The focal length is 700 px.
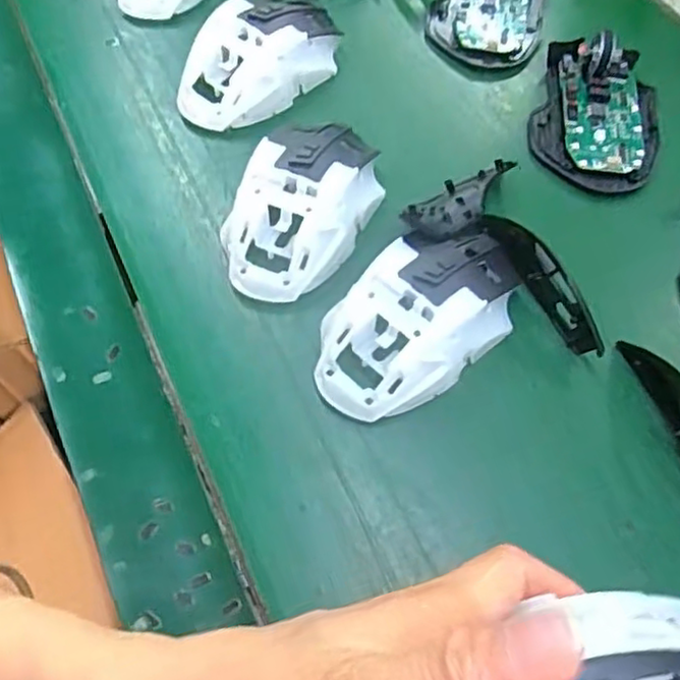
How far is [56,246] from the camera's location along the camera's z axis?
37.4 centimetres

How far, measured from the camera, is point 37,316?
0.353 m

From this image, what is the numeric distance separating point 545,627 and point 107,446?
227mm

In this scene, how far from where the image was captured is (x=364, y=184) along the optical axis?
1.214ft

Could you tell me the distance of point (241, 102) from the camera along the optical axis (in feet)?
1.327

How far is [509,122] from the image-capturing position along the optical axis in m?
0.423

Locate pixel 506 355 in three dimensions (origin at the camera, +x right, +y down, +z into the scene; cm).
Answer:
(8.2, 0.8, 34.5)

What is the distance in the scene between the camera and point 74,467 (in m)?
0.315

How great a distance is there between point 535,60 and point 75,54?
11.70 inches

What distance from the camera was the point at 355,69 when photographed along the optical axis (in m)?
0.446

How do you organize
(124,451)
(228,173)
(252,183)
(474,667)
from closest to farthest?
1. (474,667)
2. (124,451)
3. (252,183)
4. (228,173)

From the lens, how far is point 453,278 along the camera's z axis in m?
0.323

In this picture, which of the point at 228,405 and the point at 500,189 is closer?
the point at 228,405

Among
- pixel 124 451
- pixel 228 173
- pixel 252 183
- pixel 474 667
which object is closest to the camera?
pixel 474 667

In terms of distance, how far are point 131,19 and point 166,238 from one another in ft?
0.587

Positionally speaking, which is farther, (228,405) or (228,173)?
(228,173)

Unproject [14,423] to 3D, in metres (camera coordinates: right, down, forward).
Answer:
(-0.282, 0.073, 0.607)

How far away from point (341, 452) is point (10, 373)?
36.8 cm

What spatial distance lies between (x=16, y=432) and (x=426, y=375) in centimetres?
43.8

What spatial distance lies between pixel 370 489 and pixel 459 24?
314mm

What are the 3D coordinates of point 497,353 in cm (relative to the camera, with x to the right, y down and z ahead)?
(7.7, 0.7, 34.4)

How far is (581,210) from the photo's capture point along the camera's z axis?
1.286 feet

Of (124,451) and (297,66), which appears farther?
(297,66)
